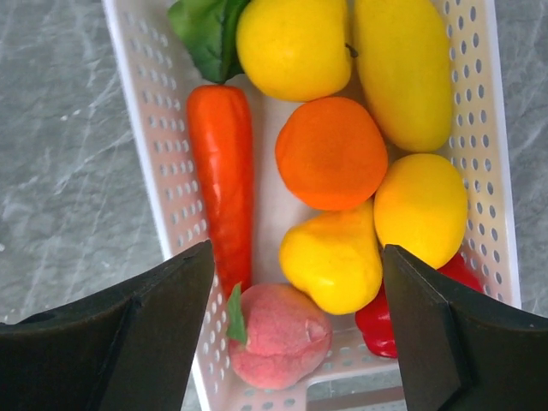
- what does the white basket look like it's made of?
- it looks like it's made of plastic with small holes in it.
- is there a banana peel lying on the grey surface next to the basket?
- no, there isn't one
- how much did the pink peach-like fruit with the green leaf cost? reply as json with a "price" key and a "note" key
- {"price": null, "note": "can't tell the price from the photo"}
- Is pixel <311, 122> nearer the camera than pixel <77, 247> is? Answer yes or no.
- Yes
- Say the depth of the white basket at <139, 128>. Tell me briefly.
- 21.6 centimeters or so.
